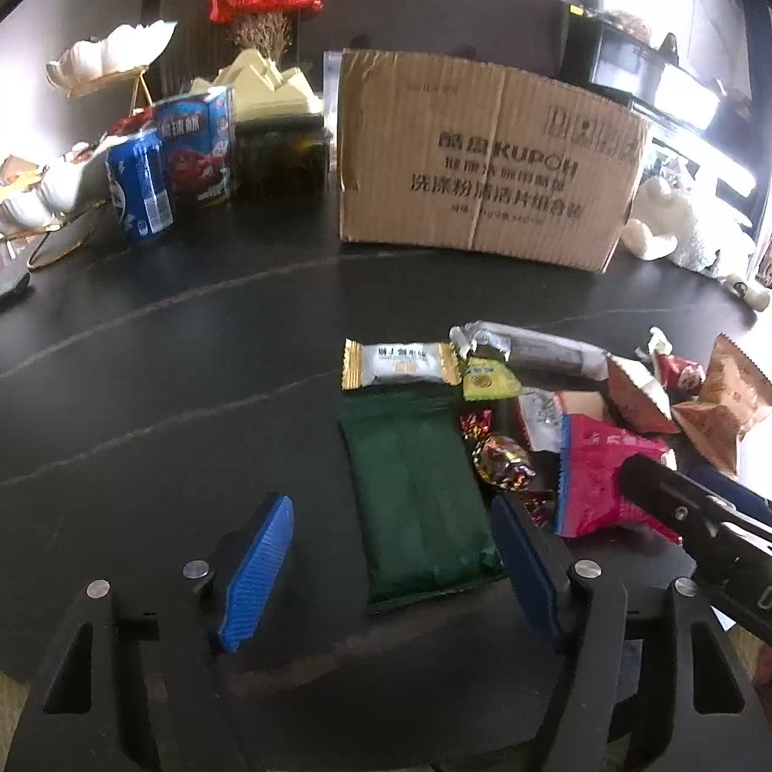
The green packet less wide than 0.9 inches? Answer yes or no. No
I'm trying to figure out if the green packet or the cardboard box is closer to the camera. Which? green packet
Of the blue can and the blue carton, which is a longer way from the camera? blue carton
